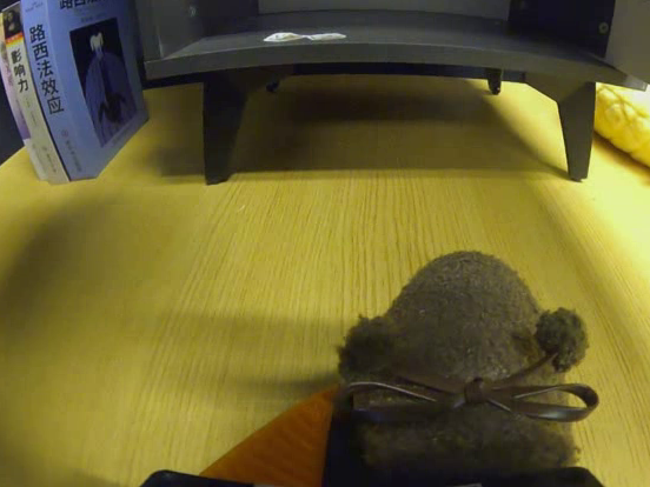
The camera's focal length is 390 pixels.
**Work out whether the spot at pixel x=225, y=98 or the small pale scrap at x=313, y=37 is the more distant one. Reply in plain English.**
For the spot at pixel x=225, y=98 versus the small pale scrap at x=313, y=37, the deeper object is the spot at pixel x=225, y=98.

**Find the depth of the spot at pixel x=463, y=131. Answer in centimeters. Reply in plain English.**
The depth of the spot at pixel x=463, y=131 is 37.1 cm.

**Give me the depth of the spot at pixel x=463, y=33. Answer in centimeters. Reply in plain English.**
The spot at pixel x=463, y=33 is at a depth of 24.7 cm.

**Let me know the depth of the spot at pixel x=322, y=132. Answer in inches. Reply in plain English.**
In this image, the depth of the spot at pixel x=322, y=132 is roughly 14.7 in.

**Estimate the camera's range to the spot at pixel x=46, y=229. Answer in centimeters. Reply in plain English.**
The spot at pixel x=46, y=229 appears at a camera distance of 27.2 cm.

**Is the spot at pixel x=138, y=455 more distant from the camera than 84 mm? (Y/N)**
Y

